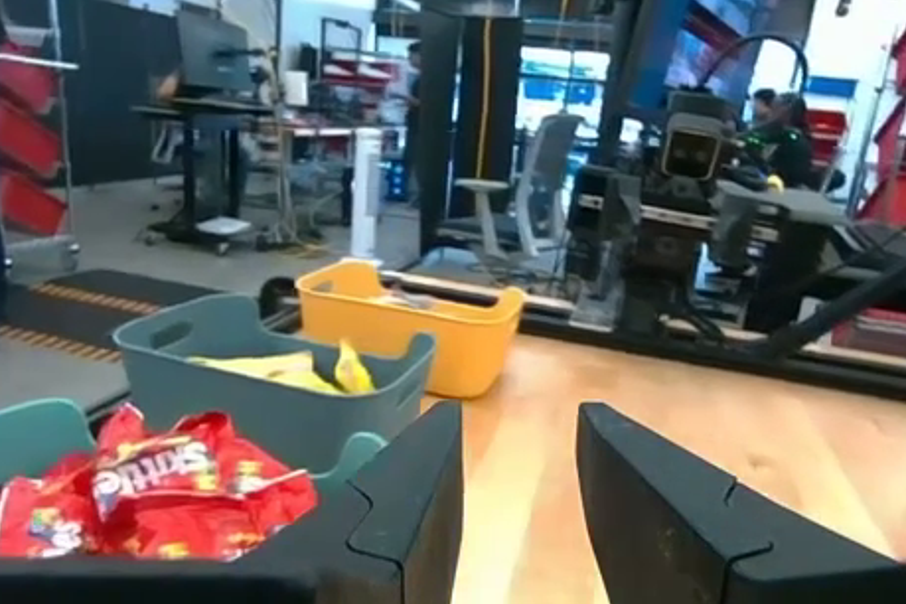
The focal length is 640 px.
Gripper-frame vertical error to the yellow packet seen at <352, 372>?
5.4 in down
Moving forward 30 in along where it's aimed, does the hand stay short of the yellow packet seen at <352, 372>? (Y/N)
N
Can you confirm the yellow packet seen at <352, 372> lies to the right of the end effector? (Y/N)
N
